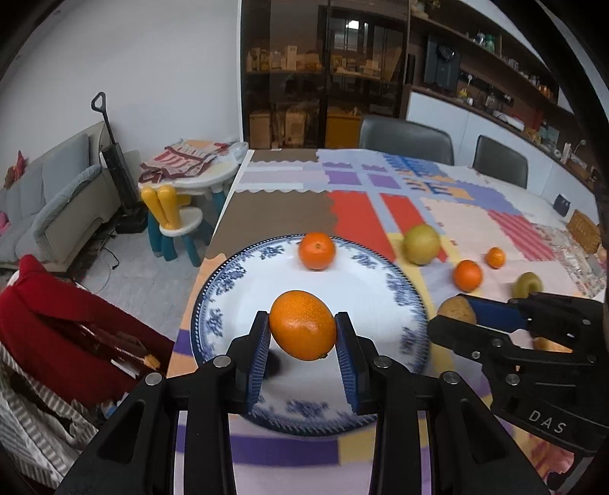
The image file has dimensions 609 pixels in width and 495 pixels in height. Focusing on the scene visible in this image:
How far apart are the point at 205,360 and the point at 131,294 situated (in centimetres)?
128.0

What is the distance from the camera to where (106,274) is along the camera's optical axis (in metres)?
1.150

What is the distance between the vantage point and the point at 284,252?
10.42 inches

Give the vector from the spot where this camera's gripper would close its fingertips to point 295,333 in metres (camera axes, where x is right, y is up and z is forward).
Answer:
(-0.003, 0.001, -0.028)

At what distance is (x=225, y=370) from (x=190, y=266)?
1.319 m

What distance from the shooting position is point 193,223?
3.710 ft

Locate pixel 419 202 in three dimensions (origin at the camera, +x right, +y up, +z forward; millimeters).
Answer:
(220, 107, 392)

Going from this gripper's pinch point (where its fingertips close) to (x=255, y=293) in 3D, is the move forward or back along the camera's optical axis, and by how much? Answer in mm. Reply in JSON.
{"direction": "forward", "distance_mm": 95}

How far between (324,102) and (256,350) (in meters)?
1.229

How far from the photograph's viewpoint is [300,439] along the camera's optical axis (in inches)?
5.27

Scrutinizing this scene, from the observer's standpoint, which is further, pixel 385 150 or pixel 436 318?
pixel 385 150

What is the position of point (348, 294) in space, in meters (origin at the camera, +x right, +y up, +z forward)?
(0.047, -0.035, 0.231)

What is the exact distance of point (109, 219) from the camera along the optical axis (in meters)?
1.406

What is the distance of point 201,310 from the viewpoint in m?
0.194

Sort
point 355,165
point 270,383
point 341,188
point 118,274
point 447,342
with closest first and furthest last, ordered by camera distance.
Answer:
point 447,342 < point 270,383 < point 341,188 < point 355,165 < point 118,274

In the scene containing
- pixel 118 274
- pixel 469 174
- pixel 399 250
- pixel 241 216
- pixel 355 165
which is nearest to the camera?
pixel 399 250

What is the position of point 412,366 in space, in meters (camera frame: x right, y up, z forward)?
(0.091, -0.088, 0.162)

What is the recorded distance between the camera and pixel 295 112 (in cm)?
110.3

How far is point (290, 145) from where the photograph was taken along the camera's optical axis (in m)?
1.232

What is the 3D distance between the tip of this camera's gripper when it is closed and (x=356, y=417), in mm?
85

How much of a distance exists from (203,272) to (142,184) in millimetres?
1097

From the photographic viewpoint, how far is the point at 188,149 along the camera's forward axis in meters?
1.185

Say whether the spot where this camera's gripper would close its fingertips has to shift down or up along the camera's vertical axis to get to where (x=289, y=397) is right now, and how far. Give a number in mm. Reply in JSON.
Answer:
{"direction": "down", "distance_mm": 66}

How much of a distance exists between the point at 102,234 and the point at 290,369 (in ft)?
6.825

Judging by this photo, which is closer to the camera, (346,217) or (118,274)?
(346,217)

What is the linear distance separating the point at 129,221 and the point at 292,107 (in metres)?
1.412

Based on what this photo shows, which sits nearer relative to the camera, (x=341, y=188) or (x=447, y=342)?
(x=447, y=342)
